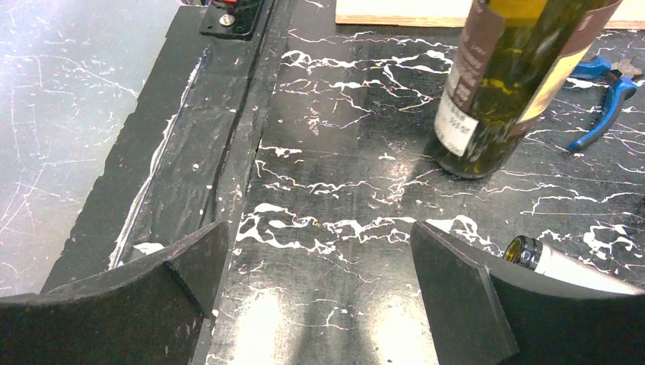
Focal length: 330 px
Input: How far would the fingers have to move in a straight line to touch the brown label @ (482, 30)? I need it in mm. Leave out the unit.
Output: 157
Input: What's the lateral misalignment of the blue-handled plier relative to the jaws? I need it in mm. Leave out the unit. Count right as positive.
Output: 326
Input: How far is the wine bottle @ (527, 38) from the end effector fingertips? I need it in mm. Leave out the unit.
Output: 159
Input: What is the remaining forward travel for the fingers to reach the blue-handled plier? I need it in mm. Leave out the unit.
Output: 232
